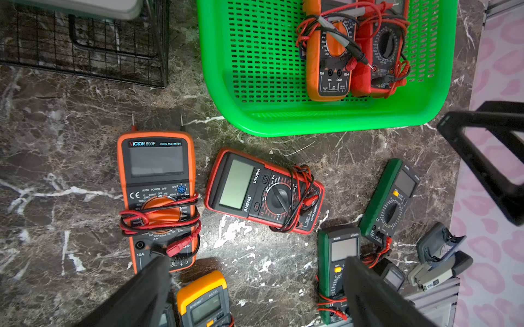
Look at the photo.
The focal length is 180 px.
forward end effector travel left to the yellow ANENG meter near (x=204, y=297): 0.085 metres
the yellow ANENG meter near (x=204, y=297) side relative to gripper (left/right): left
